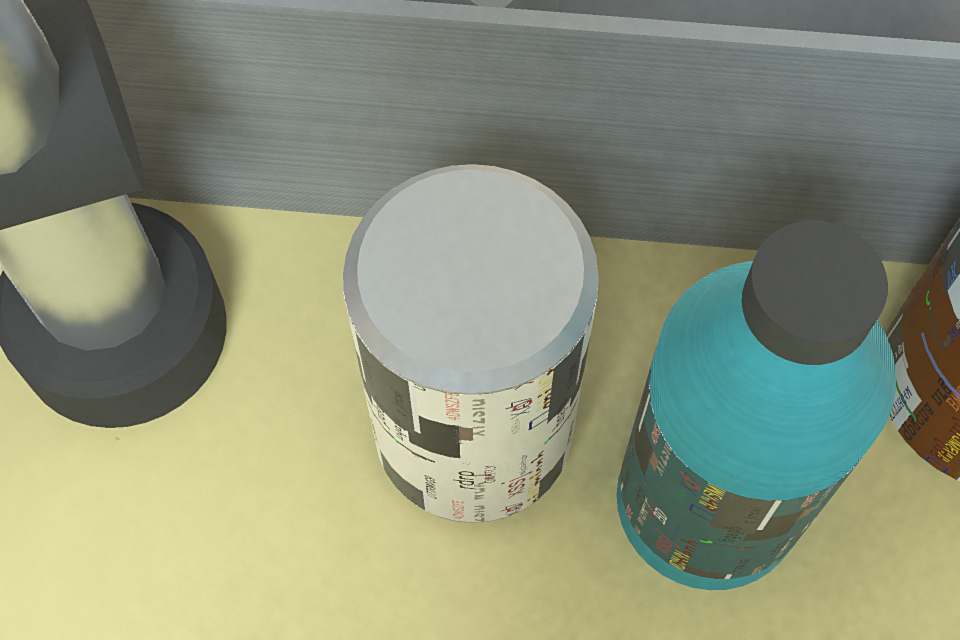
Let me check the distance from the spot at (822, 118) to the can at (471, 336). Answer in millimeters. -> 141 millimetres
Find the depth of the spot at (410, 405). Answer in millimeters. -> 356 millimetres
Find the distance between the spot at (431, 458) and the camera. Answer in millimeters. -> 389 millimetres
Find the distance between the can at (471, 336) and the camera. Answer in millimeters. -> 339 millimetres
